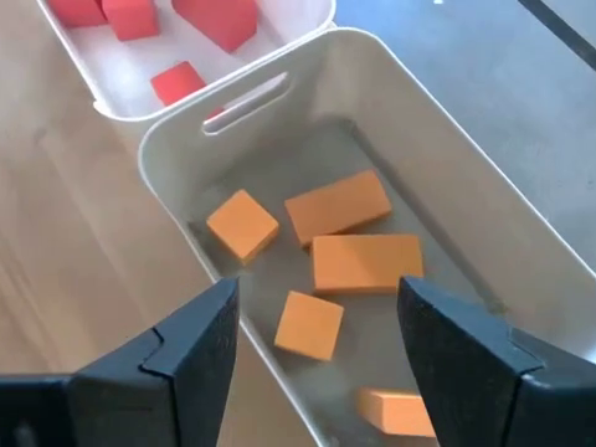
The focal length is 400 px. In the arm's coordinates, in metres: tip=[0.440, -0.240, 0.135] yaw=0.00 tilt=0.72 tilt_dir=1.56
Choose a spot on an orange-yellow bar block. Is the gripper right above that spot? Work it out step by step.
Orange-yellow bar block: at (360, 261)
Spot straight below the gripper: (301, 334)
Offset right in the image ~ 0.033 m
Offset up in the image ~ 0.039 m
Image right, in the arm's axes = (cos(yaw), sin(yaw)) = (cos(0.00), sin(0.00)) = (1.000, 0.000)
Image up, in the arm's axes = (-sin(yaw), cos(yaw)) = (0.000, 1.000)
Move = offset right * image right + offset up * image up = 0.033 * (1.000, 0.000) + 0.039 * (0.000, 1.000) = (0.033, 0.039) m
Goal = tip + move = (0.440, -0.240) + (0.033, 0.039) = (0.473, -0.201) m
Length of the move = sqrt(0.033**2 + 0.039**2) = 0.051 m
Lined up (within 0.02 m)? 0.051 >= 0.02, so no
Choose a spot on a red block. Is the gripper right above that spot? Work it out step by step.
Red block: at (222, 19)
Spot straight below the gripper: (301, 334)
Offset right in the image ~ -0.054 m
Offset up in the image ~ 0.216 m
Image right, in the arm's axes = (cos(yaw), sin(yaw)) = (cos(0.00), sin(0.00)) = (1.000, 0.000)
Image up, in the arm's axes = (-sin(yaw), cos(yaw)) = (0.000, 1.000)
Move = offset right * image right + offset up * image up = -0.054 * (1.000, 0.000) + 0.216 * (0.000, 1.000) = (-0.054, 0.216) m
Goal = tip + move = (0.440, -0.240) + (-0.054, 0.216) = (0.386, -0.024) m
Length of the move = sqrt((-0.054)**2 + 0.216**2) = 0.223 m
Lined up (within 0.02 m)? 0.223 >= 0.02, so no
